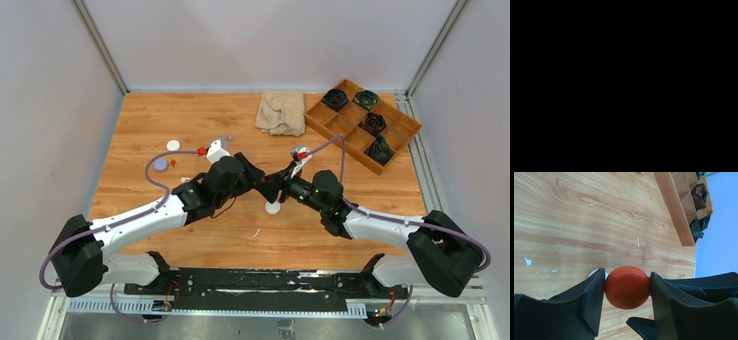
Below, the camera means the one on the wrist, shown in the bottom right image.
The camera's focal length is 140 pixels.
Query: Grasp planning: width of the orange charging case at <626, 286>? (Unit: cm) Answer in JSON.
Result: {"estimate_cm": 4.6}
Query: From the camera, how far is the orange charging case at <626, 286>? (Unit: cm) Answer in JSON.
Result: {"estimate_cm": 13.4}
